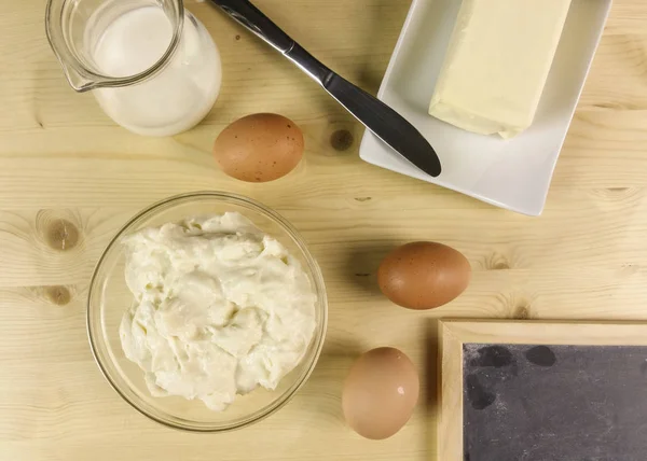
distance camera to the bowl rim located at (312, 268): 56.7cm
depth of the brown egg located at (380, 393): 54.3cm
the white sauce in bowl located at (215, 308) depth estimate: 52.0cm
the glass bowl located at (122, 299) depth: 57.0cm
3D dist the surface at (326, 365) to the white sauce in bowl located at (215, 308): 9.8cm
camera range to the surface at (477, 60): 55.7cm
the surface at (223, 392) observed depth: 52.5cm
